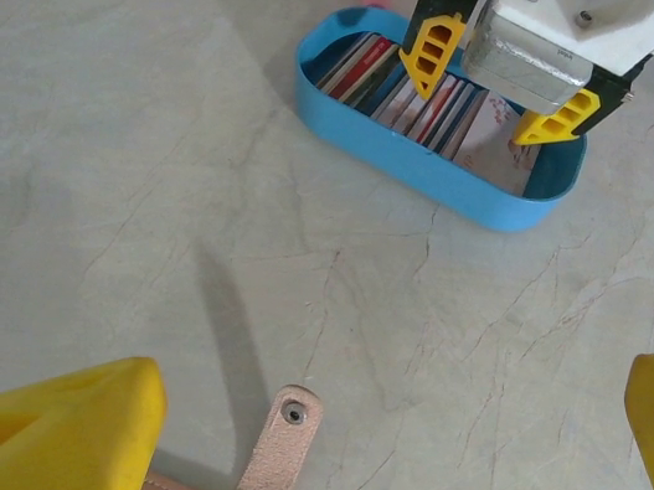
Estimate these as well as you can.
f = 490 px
* **shift to point the jaws at the tan leather strap at (279, 448) (millimeters):** left 48 and down 116
* **gripper advance to level with the tan leather strap at (279, 448) (millimeters):** 73
